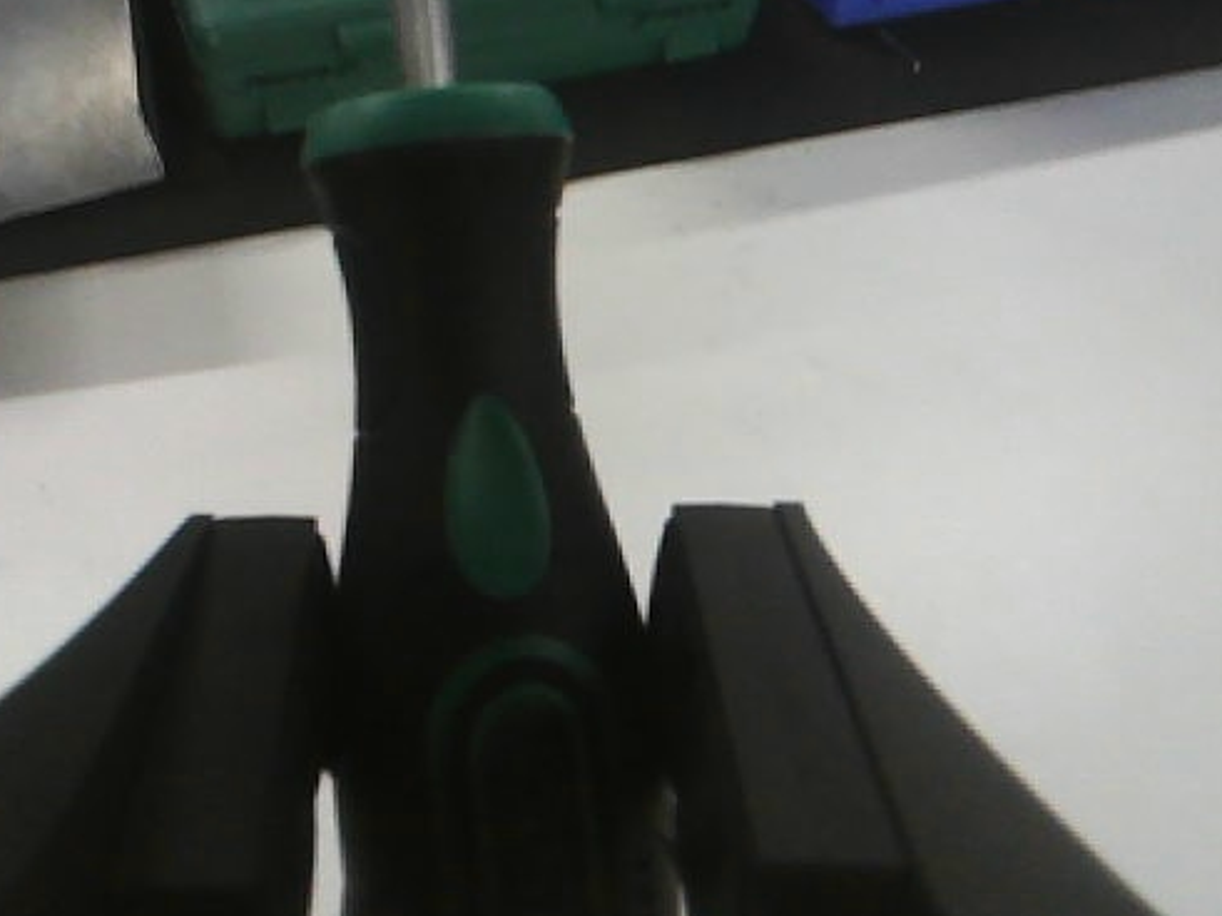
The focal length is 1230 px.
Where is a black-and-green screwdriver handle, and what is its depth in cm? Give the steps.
Location: (491, 772)
Opposite edges: (348, 523), (604, 505)
Size in the image = √((604 - 348)² + (523 - 505)²) = 257 px
Physical size ≈ 2.3 cm
Depth = focal length × physical size / size in the image = 1230 × 2.3 / 257 = 11.0 cm
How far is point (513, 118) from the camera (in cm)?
11.0
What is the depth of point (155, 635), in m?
0.09
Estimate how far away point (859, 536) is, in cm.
54.4
